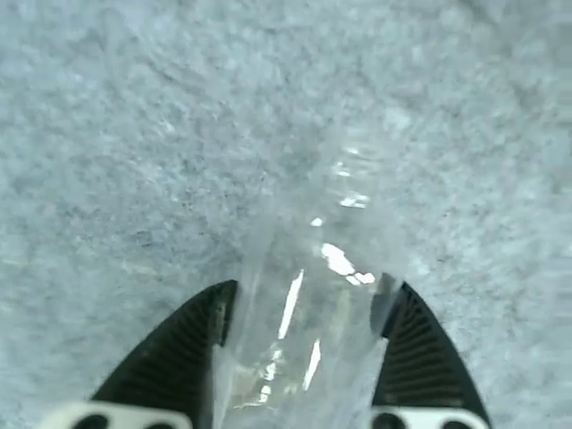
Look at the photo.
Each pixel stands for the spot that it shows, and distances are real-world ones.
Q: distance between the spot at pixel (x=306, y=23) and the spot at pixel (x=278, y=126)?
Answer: Somewhere around 1.0 in.
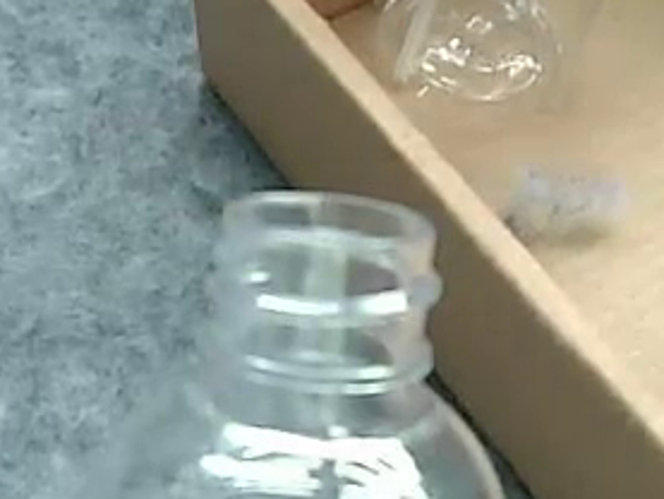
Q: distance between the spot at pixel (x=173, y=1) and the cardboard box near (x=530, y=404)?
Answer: Somewhere around 4.7 in.
